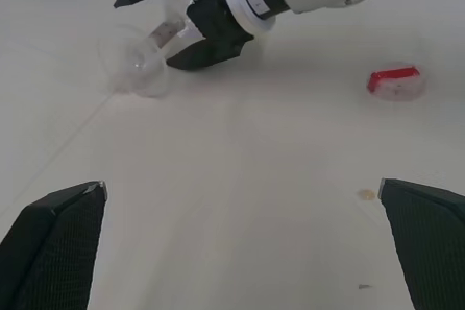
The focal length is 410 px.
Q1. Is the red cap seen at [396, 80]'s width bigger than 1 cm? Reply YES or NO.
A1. YES

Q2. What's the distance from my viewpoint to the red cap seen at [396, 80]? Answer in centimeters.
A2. 28 cm or so.

